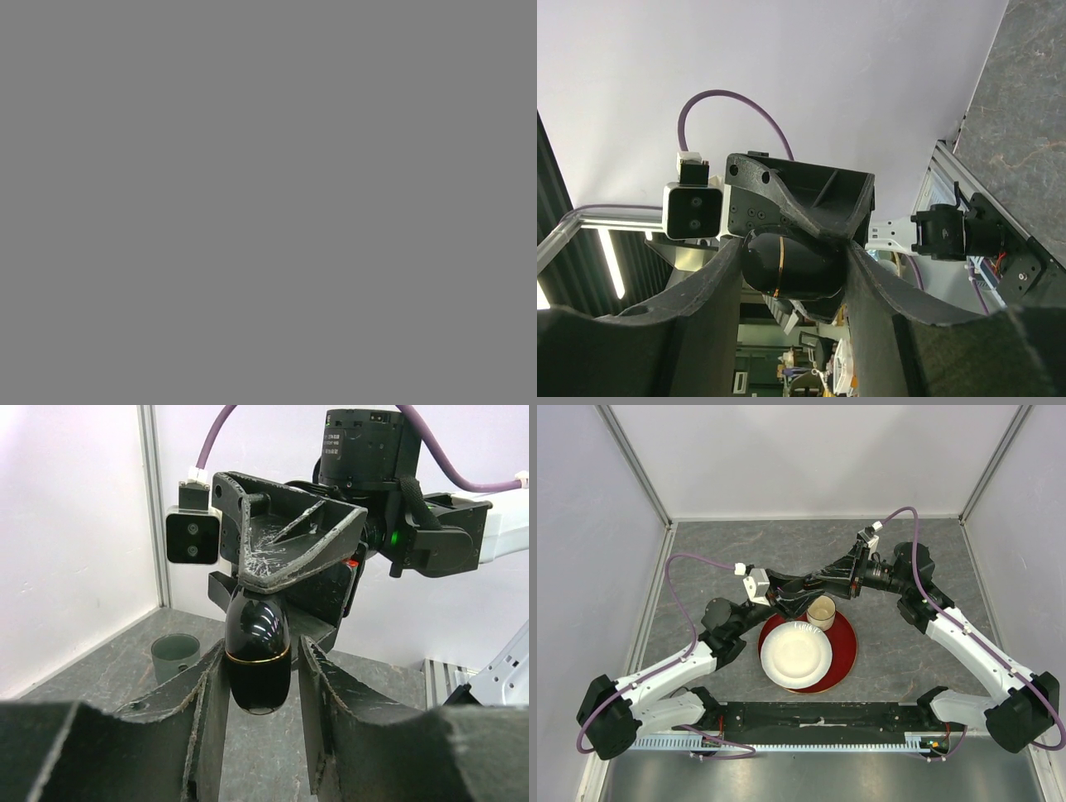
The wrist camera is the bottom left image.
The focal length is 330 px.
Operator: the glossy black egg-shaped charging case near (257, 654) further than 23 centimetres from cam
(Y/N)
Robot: N
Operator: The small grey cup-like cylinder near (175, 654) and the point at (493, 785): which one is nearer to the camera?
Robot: The point at (493, 785)
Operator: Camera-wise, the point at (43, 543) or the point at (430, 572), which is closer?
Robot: The point at (430, 572)
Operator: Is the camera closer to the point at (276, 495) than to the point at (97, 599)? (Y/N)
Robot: Y
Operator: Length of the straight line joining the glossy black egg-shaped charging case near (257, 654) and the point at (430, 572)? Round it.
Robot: 22 centimetres
